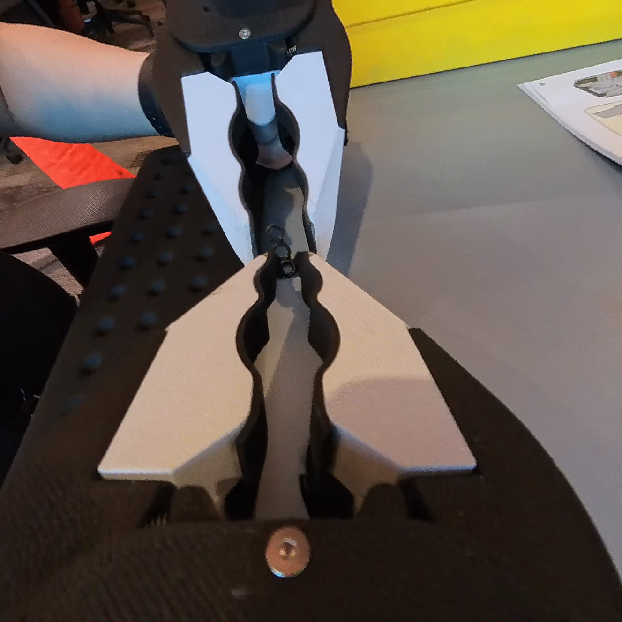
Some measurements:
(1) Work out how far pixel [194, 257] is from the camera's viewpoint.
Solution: It's about 21.0 centimetres away.
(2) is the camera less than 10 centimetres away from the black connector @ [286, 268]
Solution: no
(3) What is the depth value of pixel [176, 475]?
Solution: 6.4 centimetres.
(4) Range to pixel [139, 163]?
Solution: Its depth is about 168.8 centimetres.
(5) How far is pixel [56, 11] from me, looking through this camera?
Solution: It's 241.5 centimetres away.
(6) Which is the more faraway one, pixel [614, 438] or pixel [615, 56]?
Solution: Looks like pixel [615, 56].
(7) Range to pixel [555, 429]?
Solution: I'd estimate 15.3 centimetres.
